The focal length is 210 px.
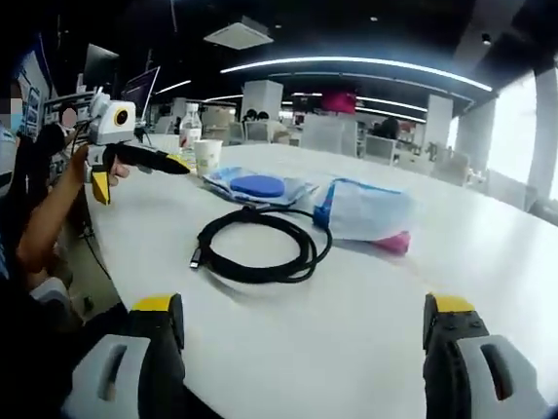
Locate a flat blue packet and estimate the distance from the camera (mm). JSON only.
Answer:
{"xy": [256, 184], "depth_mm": 386}

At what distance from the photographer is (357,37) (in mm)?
2376

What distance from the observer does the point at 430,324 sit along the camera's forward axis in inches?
2.75

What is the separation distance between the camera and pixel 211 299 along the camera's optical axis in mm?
150

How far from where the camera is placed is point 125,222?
240mm

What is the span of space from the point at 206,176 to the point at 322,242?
26.7 centimetres

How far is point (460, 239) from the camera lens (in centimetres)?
26.0

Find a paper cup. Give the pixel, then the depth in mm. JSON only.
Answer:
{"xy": [207, 154], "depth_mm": 436}

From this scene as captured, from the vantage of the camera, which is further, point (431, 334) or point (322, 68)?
point (322, 68)

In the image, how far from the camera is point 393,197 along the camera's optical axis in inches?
9.58

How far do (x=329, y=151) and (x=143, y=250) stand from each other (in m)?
1.62

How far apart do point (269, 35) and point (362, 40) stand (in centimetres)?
162.6

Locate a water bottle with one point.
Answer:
[191,129]

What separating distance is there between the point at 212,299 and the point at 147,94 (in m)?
0.88

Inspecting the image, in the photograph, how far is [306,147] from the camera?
1.62 m

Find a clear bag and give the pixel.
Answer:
(363, 211)

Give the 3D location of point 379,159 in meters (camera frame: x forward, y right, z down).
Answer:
(2.560, 1.378, -0.697)

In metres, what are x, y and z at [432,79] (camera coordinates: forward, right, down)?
(3.027, 3.446, -3.015)

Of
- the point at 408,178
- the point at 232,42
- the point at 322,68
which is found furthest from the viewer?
the point at 322,68

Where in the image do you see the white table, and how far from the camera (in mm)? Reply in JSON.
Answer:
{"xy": [358, 328], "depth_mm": 129}

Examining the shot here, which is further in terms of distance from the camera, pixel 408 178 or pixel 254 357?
pixel 408 178

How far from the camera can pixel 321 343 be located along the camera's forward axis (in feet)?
0.39

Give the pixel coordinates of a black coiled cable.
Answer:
(256, 244)
